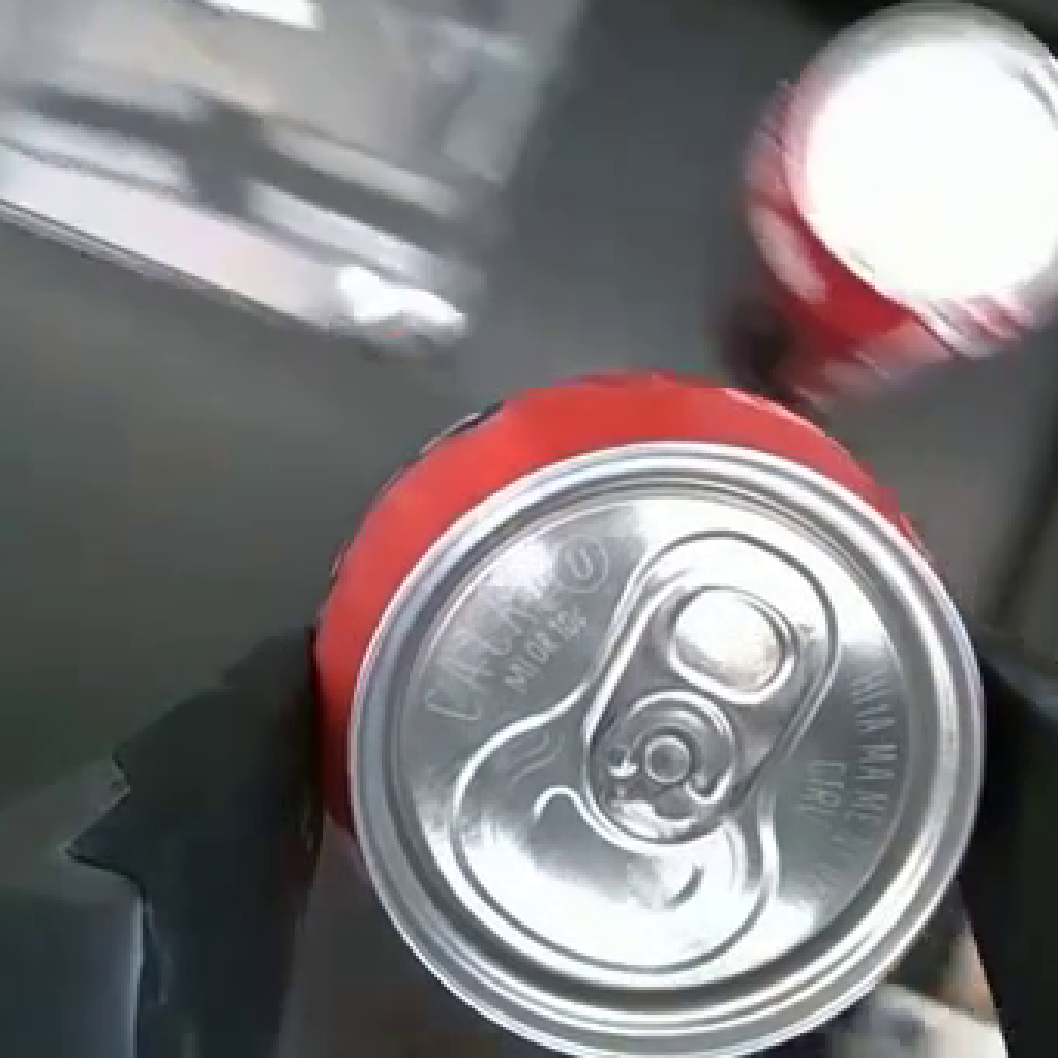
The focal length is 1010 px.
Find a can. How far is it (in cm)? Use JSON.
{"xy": [646, 656], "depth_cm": 8.2}
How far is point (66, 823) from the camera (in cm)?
6.4
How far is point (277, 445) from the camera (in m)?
0.330
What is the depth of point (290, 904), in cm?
8.7
